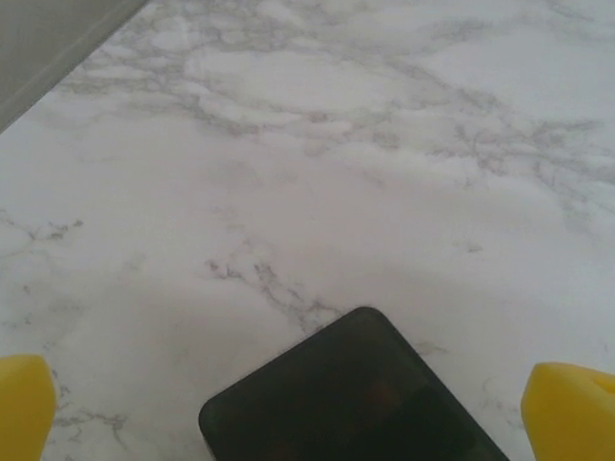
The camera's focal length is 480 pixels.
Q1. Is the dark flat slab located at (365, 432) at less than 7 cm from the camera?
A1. No

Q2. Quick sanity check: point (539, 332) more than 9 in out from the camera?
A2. No

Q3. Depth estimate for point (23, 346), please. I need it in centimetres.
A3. It's about 17 cm away.

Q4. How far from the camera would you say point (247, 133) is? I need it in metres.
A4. Its depth is about 0.25 m.

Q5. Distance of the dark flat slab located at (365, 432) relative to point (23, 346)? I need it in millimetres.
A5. 129 mm or so.

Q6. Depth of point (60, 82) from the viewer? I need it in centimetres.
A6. Maybe 27 cm.

